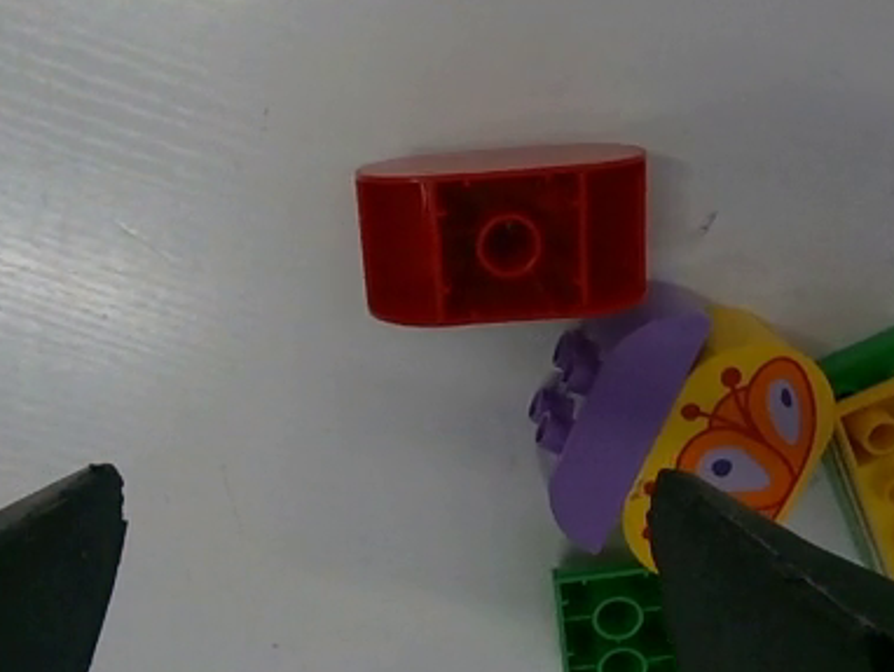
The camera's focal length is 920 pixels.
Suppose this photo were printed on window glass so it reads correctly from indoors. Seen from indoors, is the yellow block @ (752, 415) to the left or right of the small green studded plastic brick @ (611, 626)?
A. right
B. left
A
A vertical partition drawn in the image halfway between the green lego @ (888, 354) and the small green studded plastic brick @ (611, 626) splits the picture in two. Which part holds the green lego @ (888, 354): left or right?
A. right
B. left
A
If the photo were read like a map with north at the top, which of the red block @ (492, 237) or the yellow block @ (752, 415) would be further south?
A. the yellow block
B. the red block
A
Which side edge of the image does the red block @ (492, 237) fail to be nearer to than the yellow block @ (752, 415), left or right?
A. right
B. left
A
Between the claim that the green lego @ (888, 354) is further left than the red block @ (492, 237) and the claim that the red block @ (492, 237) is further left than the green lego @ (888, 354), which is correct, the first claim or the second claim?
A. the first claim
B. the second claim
B
